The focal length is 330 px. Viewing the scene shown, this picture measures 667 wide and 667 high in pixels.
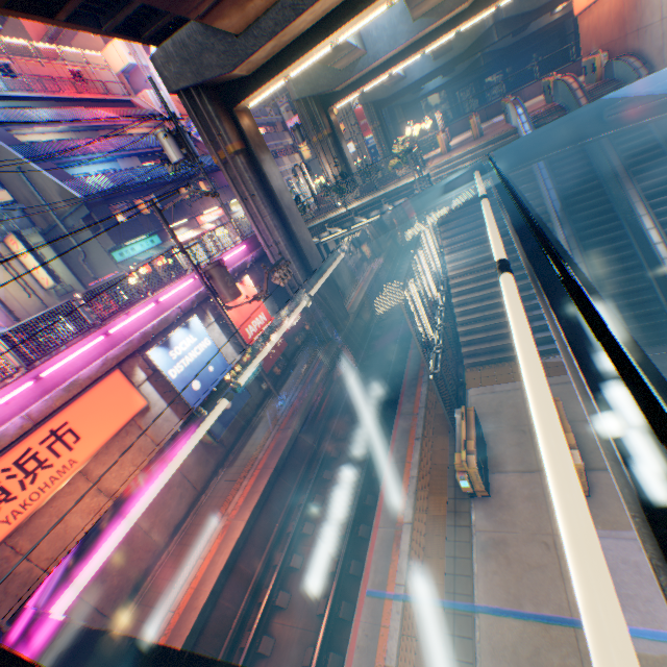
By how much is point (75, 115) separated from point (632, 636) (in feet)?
131

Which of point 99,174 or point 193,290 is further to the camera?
point 99,174

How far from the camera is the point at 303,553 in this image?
10328mm

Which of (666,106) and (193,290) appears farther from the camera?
(193,290)

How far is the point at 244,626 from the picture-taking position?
944cm

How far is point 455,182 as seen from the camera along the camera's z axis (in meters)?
6.18

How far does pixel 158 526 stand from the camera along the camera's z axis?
11.1 meters

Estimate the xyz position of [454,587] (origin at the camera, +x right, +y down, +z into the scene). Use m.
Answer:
(2.49, 5.20, 6.83)

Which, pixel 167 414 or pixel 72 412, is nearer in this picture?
pixel 72 412

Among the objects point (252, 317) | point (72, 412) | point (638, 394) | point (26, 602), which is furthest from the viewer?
point (252, 317)

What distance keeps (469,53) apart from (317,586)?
170 feet

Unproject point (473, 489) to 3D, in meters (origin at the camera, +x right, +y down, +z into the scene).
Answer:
(3.32, 3.69, 7.89)

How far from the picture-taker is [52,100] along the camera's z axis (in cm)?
2739

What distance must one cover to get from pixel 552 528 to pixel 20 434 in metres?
12.7

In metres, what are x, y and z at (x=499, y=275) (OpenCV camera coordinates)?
(1.11, -0.38, 2.22)

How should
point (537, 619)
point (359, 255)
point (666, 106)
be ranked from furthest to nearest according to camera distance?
point (359, 255) > point (537, 619) > point (666, 106)

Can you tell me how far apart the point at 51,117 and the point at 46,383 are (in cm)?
2653

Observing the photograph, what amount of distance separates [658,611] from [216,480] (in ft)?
41.6

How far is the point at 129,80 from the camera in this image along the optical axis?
3712 cm

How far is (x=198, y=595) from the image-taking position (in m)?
9.28

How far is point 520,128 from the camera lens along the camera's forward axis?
14.0 metres

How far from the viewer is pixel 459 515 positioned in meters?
8.01

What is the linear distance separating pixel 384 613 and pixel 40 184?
2883 cm
